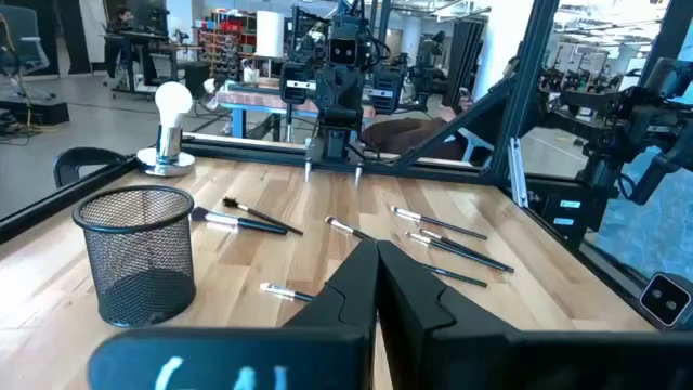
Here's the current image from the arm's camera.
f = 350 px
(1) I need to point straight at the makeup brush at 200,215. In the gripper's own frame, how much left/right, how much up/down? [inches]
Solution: left by 8.7in, then down by 5.3in
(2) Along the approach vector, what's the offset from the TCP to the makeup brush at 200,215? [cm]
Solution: about 36.1cm
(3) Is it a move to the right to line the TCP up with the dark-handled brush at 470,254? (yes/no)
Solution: yes
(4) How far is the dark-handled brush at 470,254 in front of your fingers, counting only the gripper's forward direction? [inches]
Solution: about 12.9in
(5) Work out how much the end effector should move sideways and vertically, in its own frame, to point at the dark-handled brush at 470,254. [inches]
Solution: right by 6.1in, then down by 7.0in
